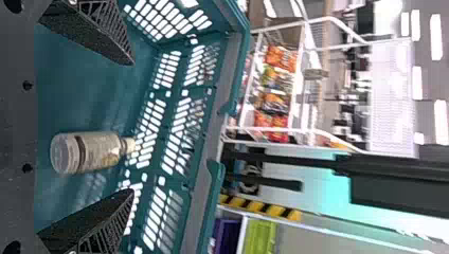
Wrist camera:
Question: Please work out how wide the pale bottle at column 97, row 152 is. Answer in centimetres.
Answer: 6.4 cm

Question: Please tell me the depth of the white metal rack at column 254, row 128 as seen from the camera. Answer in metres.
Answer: 1.204 m

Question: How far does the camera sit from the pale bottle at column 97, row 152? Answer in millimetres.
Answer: 382 mm

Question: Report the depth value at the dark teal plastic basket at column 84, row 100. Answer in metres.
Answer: 0.410 m

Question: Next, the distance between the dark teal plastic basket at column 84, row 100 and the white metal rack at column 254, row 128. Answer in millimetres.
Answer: 890 mm

